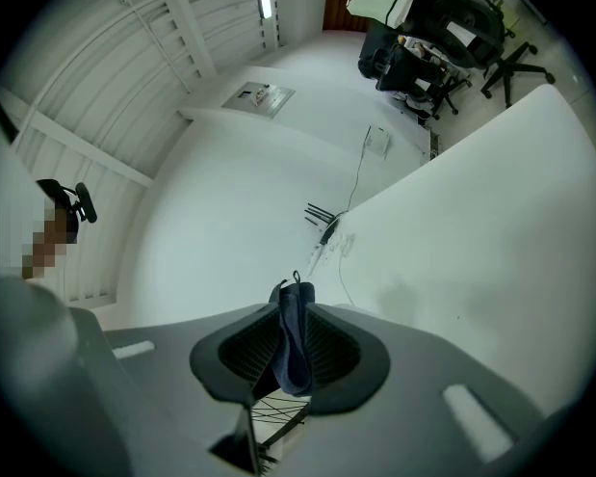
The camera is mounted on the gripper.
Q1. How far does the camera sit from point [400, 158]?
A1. The camera is 99.1 centimetres from point [400, 158].

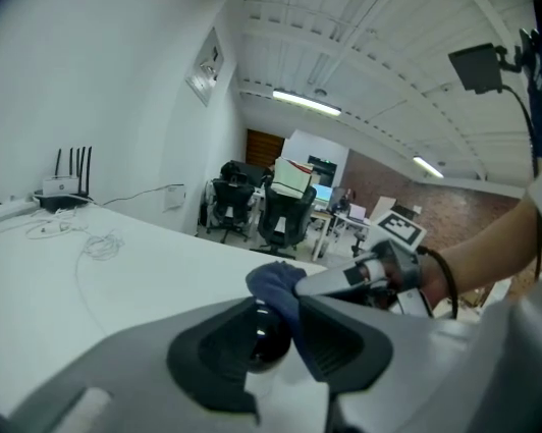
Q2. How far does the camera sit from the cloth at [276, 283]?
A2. The camera is 17.1 centimetres from the cloth at [276, 283].

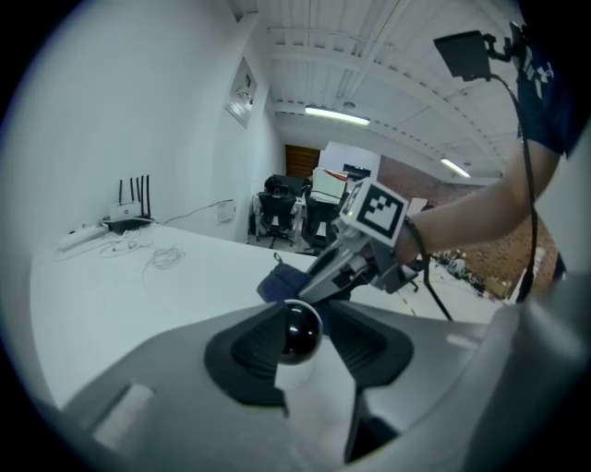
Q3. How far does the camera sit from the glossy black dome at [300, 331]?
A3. The camera is 11.1 centimetres from the glossy black dome at [300, 331].

